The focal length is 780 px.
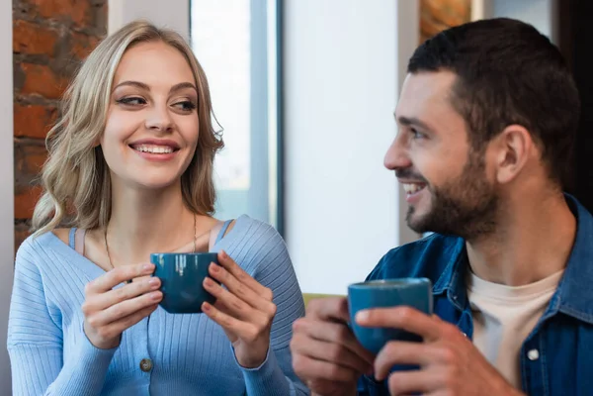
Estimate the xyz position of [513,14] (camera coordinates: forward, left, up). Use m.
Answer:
(4.56, -1.28, 1.08)

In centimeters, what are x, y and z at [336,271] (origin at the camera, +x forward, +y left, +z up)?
(340, -18, -32)

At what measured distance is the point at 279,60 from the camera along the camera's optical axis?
11.5 ft

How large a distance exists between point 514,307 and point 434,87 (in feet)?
1.28

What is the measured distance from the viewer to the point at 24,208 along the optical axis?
1.87m

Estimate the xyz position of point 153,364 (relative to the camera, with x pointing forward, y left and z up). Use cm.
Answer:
(159, 29, -34)

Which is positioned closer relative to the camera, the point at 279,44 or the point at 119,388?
the point at 119,388

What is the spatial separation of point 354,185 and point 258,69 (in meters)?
0.67

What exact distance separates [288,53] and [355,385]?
2.50 meters

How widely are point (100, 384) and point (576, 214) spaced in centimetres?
92

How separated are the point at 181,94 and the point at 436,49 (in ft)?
1.99

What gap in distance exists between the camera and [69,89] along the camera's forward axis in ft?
5.98

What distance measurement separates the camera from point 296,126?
11.5 feet

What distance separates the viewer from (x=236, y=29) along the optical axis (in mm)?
3271

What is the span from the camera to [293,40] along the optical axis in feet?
11.5

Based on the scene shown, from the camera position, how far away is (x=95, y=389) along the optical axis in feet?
4.81

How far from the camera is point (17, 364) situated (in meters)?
1.59

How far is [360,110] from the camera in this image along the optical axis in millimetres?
3359

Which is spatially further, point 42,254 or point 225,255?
point 42,254

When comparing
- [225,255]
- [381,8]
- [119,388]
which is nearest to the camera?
[225,255]

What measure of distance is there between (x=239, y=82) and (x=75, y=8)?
1.35 m

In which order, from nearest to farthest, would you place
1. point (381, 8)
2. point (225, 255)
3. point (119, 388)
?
point (225, 255) → point (119, 388) → point (381, 8)

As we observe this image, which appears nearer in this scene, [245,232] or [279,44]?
[245,232]
